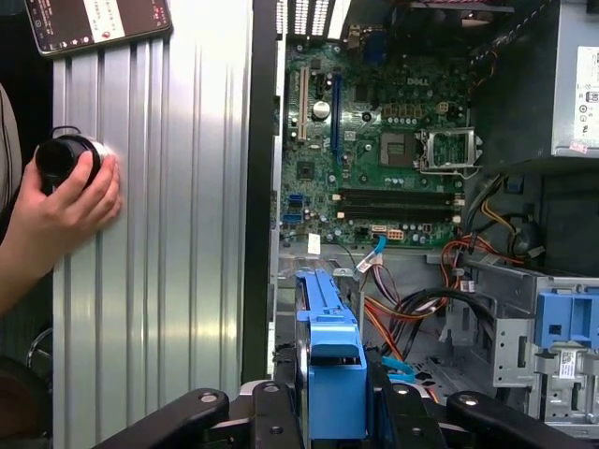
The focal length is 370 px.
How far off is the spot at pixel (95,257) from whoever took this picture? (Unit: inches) 18.3 in
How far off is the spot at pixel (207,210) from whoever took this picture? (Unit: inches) 18.4 in
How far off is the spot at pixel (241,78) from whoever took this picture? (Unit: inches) 18.2 in
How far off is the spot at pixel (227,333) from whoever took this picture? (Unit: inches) 18.6 in
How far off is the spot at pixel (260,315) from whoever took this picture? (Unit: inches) 11.7 in
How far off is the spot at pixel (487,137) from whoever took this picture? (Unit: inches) 16.7 in
